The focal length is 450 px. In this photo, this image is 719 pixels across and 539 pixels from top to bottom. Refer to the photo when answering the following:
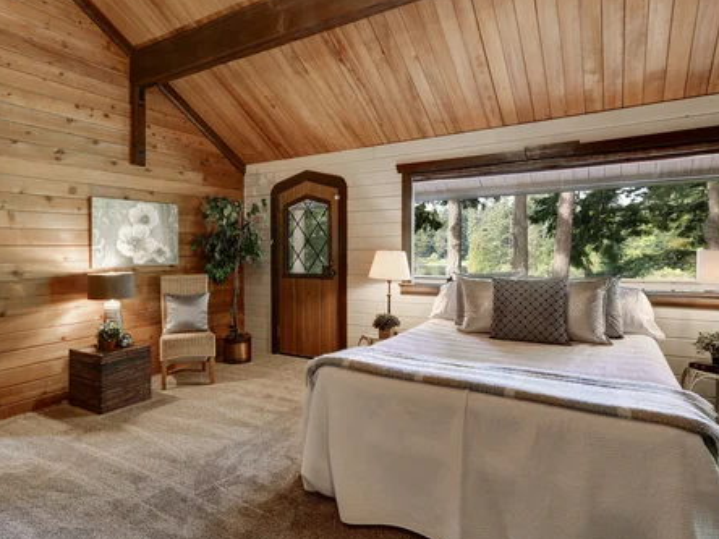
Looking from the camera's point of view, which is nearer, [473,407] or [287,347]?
[473,407]

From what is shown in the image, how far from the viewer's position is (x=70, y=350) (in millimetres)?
3585

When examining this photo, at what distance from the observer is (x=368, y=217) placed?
482 centimetres

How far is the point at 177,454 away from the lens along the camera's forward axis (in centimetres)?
275

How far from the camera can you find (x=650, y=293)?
3744 millimetres

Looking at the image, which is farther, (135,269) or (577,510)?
(135,269)

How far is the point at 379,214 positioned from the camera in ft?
15.6

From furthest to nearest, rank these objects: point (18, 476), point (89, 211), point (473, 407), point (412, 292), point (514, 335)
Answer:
point (412, 292) → point (89, 211) → point (514, 335) → point (18, 476) → point (473, 407)

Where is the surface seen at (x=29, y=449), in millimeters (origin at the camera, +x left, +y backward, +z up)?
(2099, -2741, -1143)

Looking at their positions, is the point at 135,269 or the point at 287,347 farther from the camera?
the point at 287,347

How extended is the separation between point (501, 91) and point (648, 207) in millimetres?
1546

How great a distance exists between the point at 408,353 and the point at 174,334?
8.14 ft

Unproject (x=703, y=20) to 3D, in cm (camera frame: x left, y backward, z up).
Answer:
(-214, -303, 157)

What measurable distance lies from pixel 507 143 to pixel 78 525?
4.09 m

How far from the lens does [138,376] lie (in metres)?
3.59

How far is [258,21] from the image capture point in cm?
324

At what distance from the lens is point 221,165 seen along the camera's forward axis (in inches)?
205

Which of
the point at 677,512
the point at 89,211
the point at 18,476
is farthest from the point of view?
the point at 89,211

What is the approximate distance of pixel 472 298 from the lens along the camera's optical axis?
11.4 ft

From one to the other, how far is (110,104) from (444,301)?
3.50 m

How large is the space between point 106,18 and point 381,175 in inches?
116

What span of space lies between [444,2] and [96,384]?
3.78 m

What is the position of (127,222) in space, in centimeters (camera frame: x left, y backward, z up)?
(221, -409, 45)
